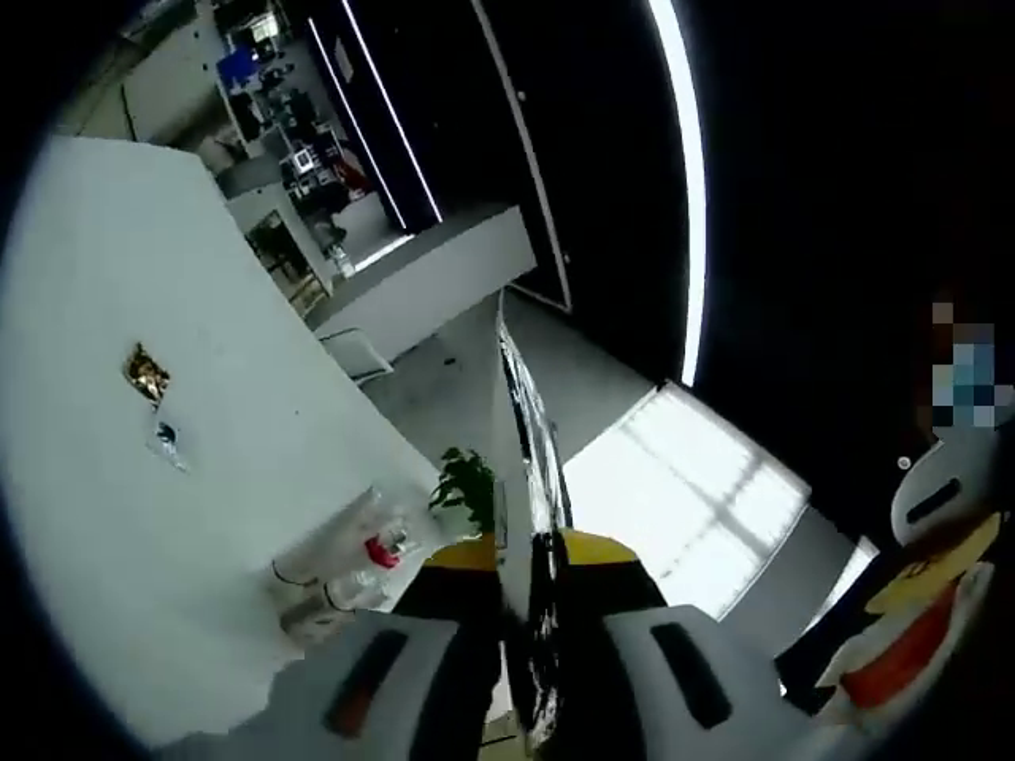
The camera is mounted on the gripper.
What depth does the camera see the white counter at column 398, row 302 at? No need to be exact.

~284 cm

